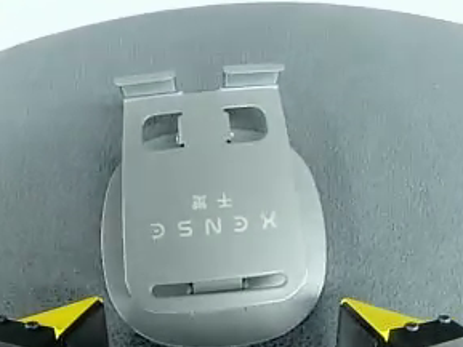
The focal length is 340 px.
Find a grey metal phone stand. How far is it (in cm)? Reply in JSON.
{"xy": [212, 227], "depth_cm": 10.4}
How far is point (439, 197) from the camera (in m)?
0.127
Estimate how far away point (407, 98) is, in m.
0.142
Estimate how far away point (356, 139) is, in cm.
13.5
